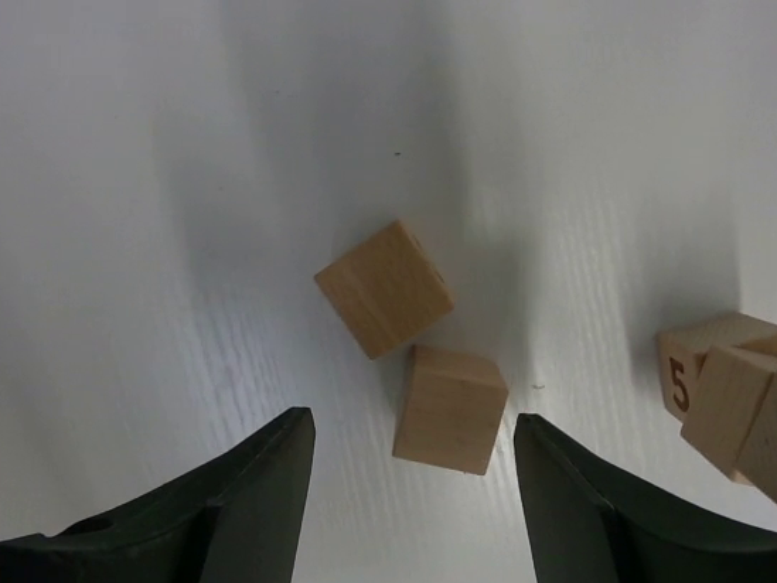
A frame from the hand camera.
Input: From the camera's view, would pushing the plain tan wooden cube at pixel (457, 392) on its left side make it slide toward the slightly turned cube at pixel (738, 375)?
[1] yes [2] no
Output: 1
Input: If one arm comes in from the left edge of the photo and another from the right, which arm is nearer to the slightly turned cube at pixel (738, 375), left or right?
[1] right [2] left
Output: 1
